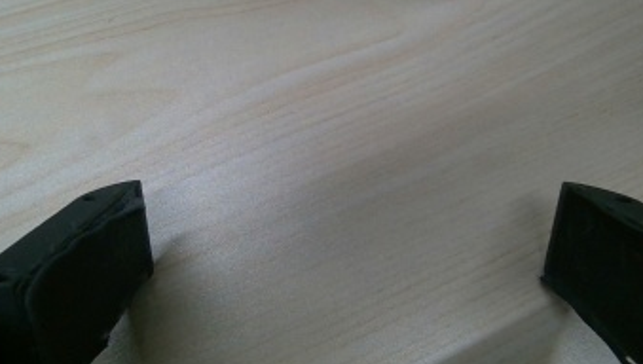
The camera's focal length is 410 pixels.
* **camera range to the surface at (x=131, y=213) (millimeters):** 80
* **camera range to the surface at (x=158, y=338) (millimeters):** 100
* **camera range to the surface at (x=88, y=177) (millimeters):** 116
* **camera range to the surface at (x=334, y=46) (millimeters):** 137
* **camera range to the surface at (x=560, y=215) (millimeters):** 88
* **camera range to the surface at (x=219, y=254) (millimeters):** 109
